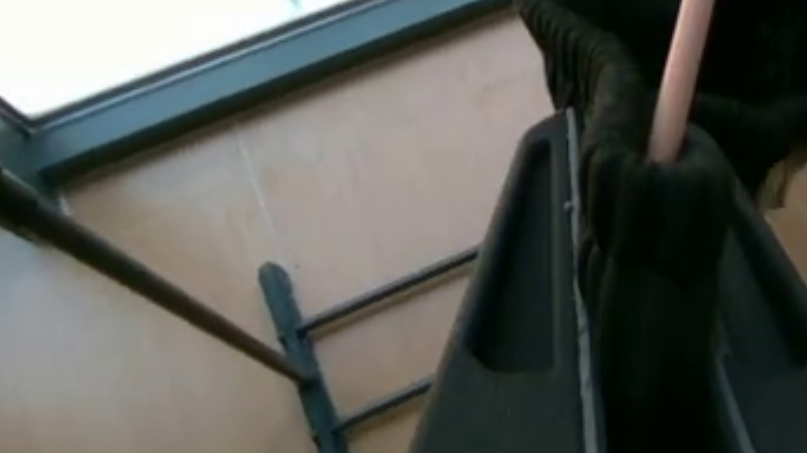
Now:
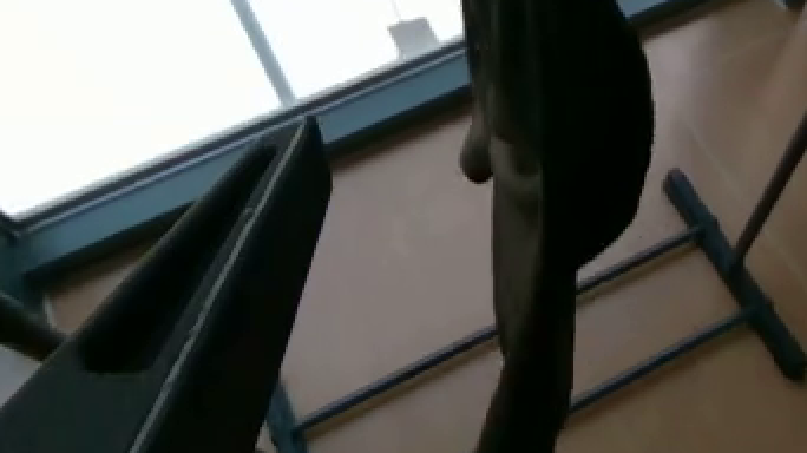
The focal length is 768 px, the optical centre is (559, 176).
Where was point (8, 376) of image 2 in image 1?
[29, 267]
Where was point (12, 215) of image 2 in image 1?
[27, 114]
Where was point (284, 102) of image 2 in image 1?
[296, 11]
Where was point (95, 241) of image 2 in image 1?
[109, 141]
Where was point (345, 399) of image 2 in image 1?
[351, 303]
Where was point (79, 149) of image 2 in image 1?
[92, 50]
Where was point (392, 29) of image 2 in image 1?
out of view
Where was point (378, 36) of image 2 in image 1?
out of view
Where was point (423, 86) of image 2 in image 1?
out of view
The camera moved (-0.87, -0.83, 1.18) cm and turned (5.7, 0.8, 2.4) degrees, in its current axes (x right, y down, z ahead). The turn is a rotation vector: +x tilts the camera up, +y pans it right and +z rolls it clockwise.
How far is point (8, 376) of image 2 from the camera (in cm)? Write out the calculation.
Match in image 1: (29, 267)
Lens distortion: small
With the camera's turn undone = (29, 267) rotated by (-5.7, -0.8, -2.4) degrees = (9, 370)
Parallax in y = 370 - 376 = -6 px, too small to triangulate
Depth: about 120.7 cm
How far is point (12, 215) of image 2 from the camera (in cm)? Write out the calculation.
Match in image 1: (27, 114)
Lens distortion: small
With the camera's turn undone = (27, 114) rotated by (-5.7, -0.8, -2.4) degrees = (11, 213)
Parallax in y = 213 - 215 = -2 px, too small to triangulate
Depth: about 126.9 cm
